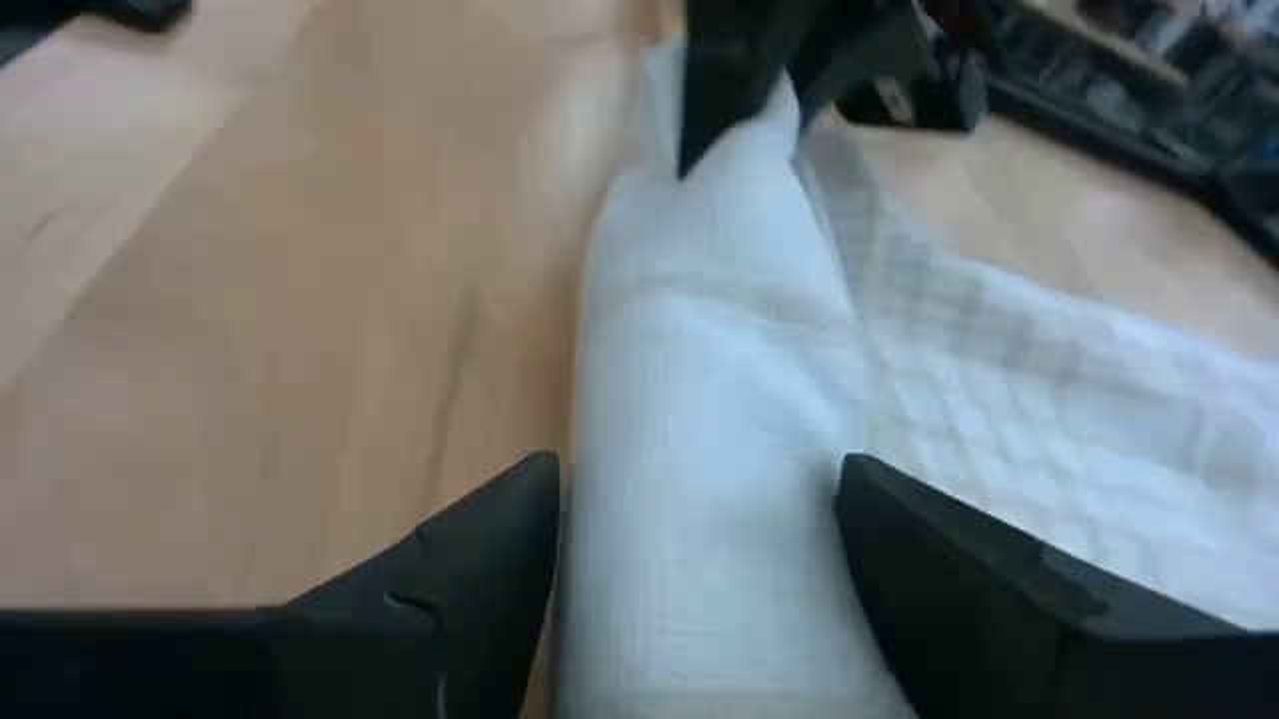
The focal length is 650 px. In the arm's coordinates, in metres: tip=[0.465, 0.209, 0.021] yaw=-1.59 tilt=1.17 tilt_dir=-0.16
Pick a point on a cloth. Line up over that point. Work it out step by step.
Cloth: at (796, 340)
Where the gripper would land: (705, 472)
Gap right in the picture ≈ 0.021 m
Gap up in the picture ≈ 0.035 m
Picture right, in the arm's axes = (cos(yaw), sin(yaw)) = (cos(-1.59), sin(-1.59)) = (-0.019, -1.000)
Picture up, in the arm's axes = (-sin(yaw), cos(yaw)) = (1.000, -0.019)
Move = gap right × picture right + gap up × picture up = 0.021 × (-0.019, -1.000) + 0.035 × (1.000, -0.019) = (0.035, -0.022) m
New position = tip + move = (0.465, 0.209) + (0.035, -0.022) = (0.500, 0.187) m
Distance to move = √(0.035² + (-0.022)²) = 0.041 m
Lined up before the move (within 0.02 m)? 0.041 ≥ 0.02, so no
